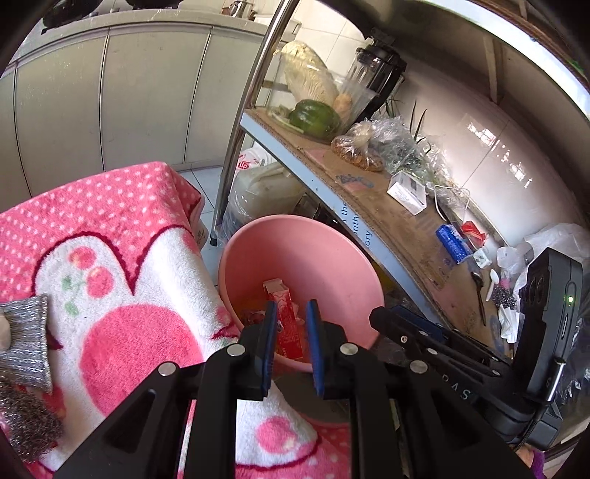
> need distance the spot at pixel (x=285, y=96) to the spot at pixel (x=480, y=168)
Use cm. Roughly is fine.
About 54 cm.
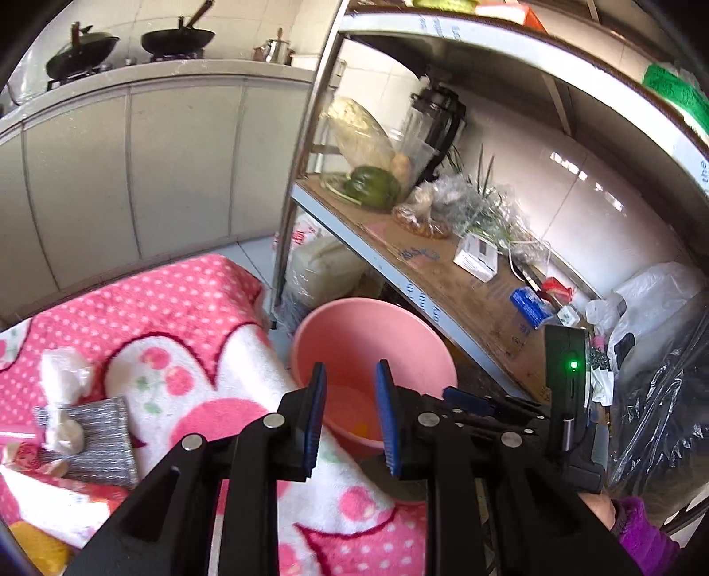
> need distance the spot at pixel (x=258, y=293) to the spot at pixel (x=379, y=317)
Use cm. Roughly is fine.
About 19 cm.
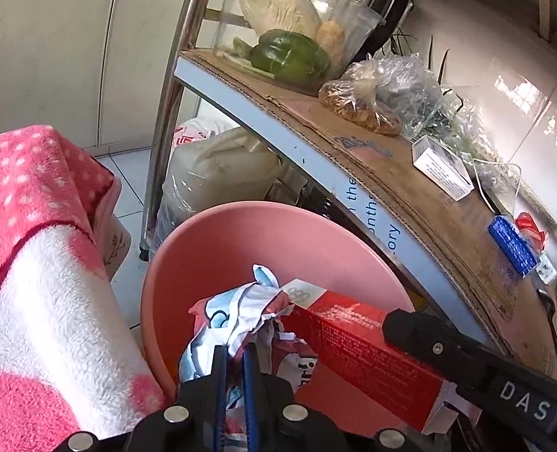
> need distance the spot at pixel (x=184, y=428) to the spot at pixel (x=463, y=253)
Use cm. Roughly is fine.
About 25 cm.
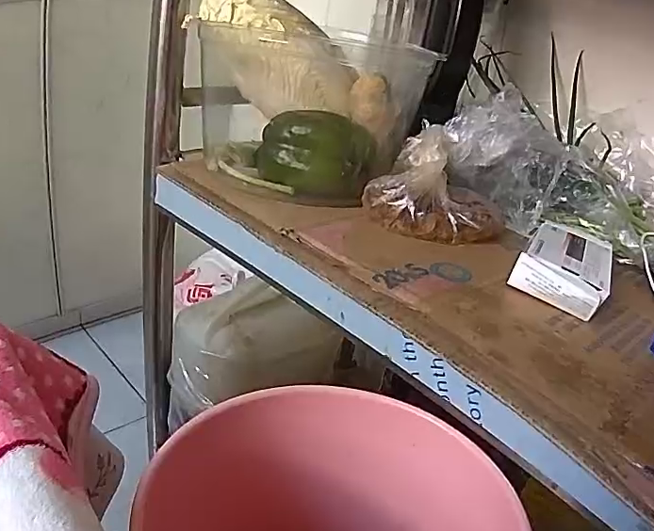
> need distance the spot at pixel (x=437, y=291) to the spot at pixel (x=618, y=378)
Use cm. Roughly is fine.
About 14 cm.
